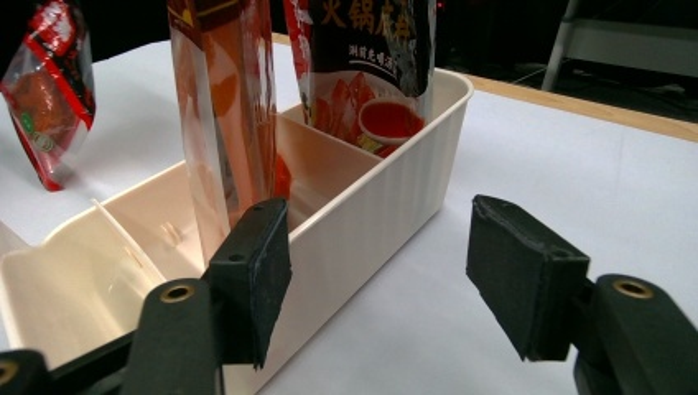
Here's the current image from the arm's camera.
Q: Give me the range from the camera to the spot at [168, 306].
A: 6.1 cm
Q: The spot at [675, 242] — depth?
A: 22.7 cm
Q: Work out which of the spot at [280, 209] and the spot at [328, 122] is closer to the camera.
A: the spot at [280, 209]
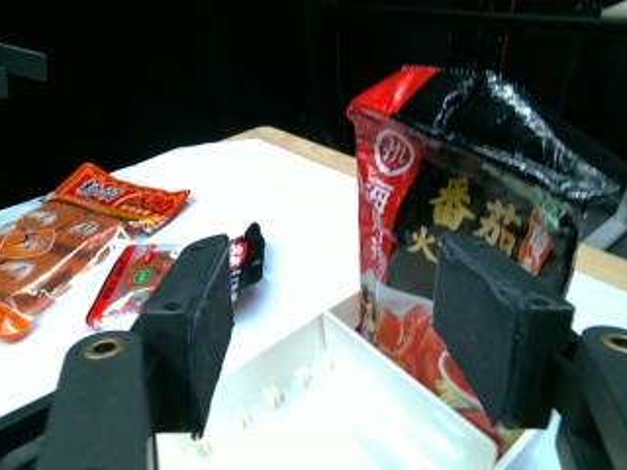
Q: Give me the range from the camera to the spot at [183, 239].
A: 46.5 cm
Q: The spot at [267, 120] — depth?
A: 164.3 cm
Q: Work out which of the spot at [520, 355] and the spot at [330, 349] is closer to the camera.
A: the spot at [520, 355]
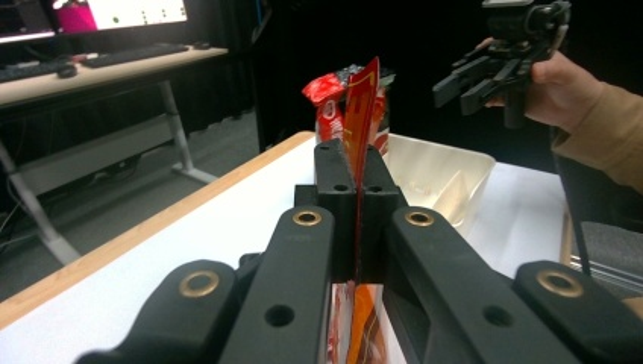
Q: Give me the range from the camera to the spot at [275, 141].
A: 181.4 cm
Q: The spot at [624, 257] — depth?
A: 130.7 cm
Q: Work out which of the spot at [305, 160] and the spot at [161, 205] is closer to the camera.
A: the spot at [305, 160]
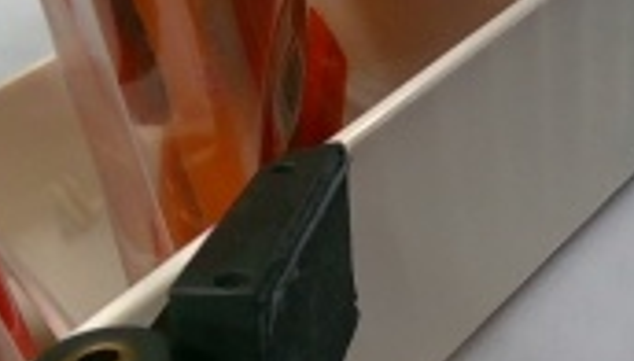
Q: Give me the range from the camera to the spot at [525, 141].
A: 16.4 cm
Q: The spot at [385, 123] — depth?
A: 13.0 cm
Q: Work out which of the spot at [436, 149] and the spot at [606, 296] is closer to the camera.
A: the spot at [436, 149]
